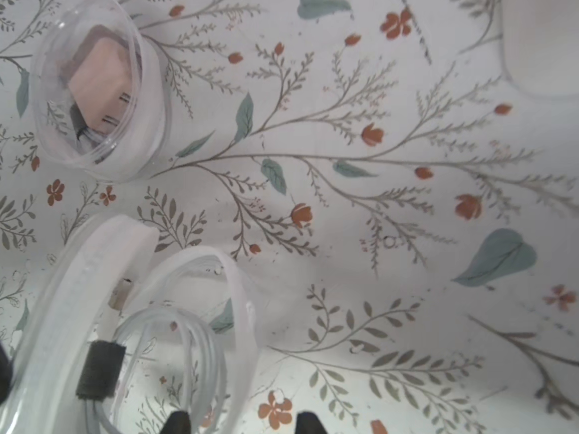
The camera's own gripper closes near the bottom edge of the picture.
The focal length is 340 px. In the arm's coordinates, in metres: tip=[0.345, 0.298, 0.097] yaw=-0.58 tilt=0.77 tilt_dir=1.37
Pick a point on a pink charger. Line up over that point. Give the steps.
Pink charger: at (99, 81)
Where the gripper would land: (297, 389)
Error right in the picture ≈ -0.107 m
Error up in the picture ≈ 0.163 m
Picture right, in the arm's axes = (cos(yaw), sin(yaw)) = (cos(-0.58), sin(-0.58)) = (0.836, -0.548)
Picture up, in the arm's axes = (-sin(yaw), cos(yaw)) = (0.548, 0.836)
Move = error right × picture right + error up × picture up = -0.107 × (0.836, -0.548) + 0.163 × (0.548, 0.836) = (0.000, 0.195) m
Target = tip + move = (0.345, 0.298) + (0.000, 0.195) = (0.345, 0.493) m
Distance to move = √(0.000² + 0.195²) = 0.195 m
Lined up to begin with (within 0.02 m)? 0.195 ≥ 0.02, so no
